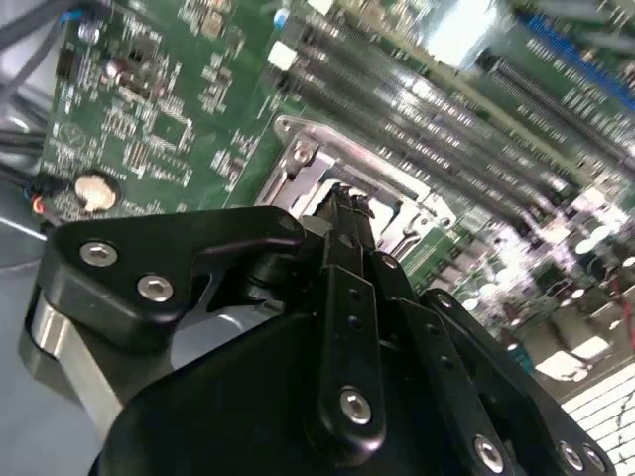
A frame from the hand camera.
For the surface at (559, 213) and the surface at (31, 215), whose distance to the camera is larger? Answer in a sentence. My answer is the surface at (31, 215).
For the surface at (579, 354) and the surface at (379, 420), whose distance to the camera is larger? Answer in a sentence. My answer is the surface at (579, 354).
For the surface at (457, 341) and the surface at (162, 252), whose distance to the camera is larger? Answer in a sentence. My answer is the surface at (457, 341).
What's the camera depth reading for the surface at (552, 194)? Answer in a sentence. I'd estimate 187 mm.
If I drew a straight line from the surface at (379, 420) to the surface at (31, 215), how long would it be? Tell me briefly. Around 230 mm.
